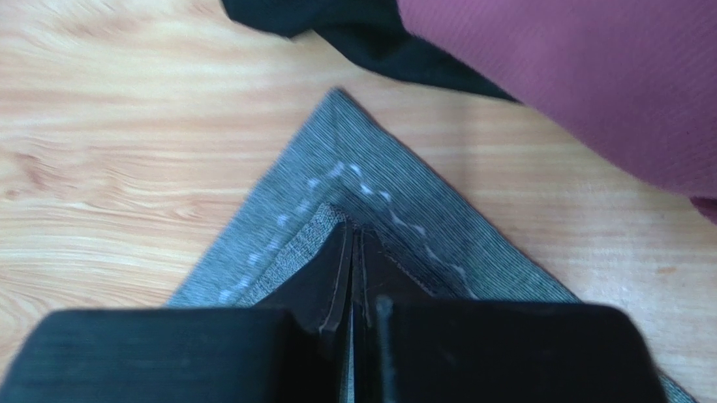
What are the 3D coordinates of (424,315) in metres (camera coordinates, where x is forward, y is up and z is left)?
(0.035, -0.009, -0.005)

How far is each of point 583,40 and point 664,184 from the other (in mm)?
46

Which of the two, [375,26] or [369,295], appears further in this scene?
[375,26]

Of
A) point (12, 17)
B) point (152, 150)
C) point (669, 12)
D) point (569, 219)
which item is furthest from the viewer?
point (12, 17)

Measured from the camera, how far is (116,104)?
20.1 cm

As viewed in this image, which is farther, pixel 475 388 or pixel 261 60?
pixel 261 60

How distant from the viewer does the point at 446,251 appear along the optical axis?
0.153m

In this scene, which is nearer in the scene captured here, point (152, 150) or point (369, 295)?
point (369, 295)

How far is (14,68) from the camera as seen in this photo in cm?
22.3

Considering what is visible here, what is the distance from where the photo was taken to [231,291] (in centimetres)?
18.2

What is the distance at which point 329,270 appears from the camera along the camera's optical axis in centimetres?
10.0

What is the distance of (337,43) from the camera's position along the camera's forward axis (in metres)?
0.155

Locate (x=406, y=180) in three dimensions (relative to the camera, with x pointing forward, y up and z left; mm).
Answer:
(157, 8, -18)

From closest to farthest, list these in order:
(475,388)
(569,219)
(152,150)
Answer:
(475,388), (569,219), (152,150)

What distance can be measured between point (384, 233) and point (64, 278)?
0.174 metres

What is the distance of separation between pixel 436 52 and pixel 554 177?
0.192ft

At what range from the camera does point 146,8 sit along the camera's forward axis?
0.194 m

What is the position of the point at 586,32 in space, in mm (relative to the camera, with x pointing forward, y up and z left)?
(91, 37, -50)

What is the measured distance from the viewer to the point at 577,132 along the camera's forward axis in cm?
11.6

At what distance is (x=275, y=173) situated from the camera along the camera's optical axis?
0.174m

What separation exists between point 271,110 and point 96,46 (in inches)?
4.17

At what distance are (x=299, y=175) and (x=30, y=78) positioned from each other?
169 mm

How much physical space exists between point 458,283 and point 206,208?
0.112 m
